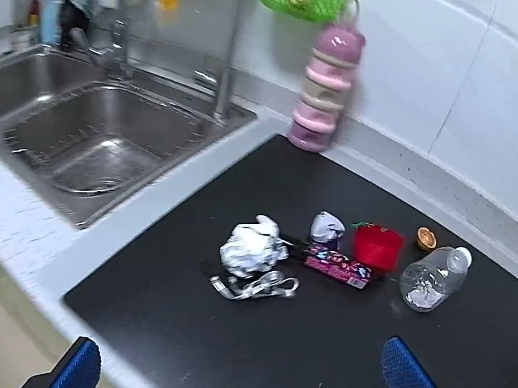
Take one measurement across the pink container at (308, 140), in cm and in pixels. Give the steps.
Physical size: about 7.2 cm
Opposite edges: (288, 132), (329, 144)
Size in pixels = sqrt((329 - 288)^2 + (144 - 132)^2) = 43 px
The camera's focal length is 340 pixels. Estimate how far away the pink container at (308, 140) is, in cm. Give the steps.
Depth = focal length * physical size / size in pixels = 340 * 7.2 / 43 = 56.9 cm
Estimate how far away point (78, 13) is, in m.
0.664
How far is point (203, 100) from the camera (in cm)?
62.6
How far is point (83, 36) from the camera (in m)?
0.548
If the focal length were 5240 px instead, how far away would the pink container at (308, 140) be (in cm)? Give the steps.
Depth = focal length * physical size / size in pixels = 5240 * 7.2 / 43 = 877.4 cm
